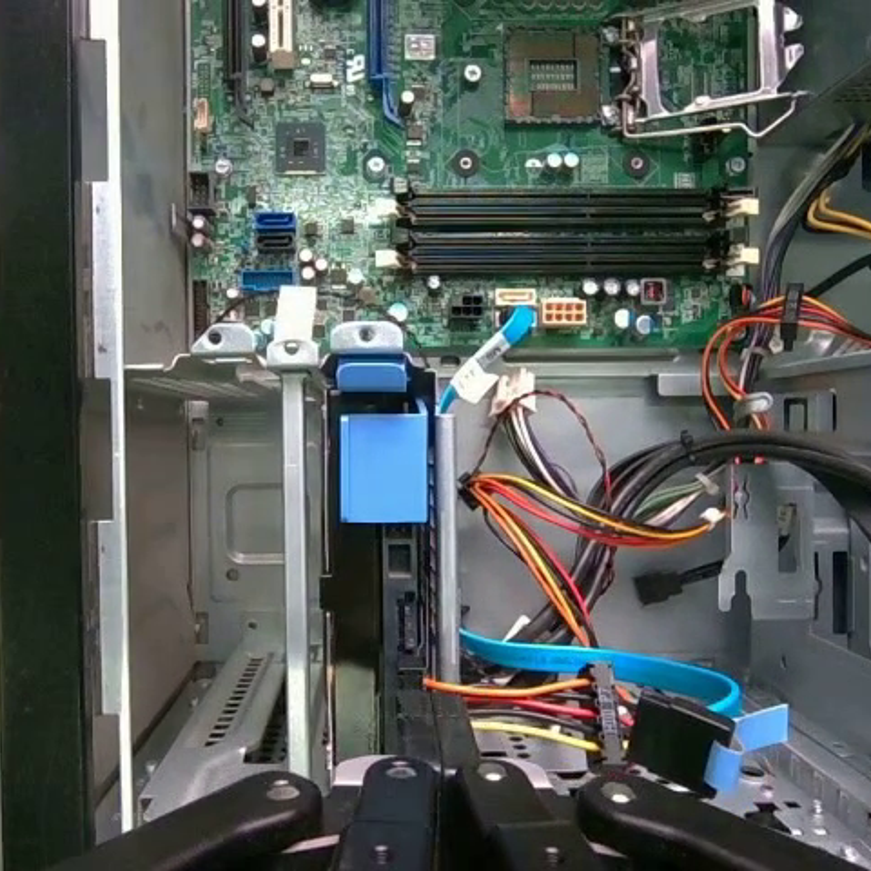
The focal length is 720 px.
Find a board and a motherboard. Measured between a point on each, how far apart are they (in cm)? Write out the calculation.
Board: at (441, 40), depth: about 31.5 cm
Motherboard: at (416, 158), depth: about 31.5 cm
Offset across the image: about 5.4 cm
Depth offset = 31.5 - 31.5 = 0.0 cm
Total distance = sqrt(offset across the image^2 + depth offset^2) = sqrt(5.4^2 + 0.0^2) = 5.4 cm
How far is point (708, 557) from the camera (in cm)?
33.2
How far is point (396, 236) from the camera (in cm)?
29.9
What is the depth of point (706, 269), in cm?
31.3
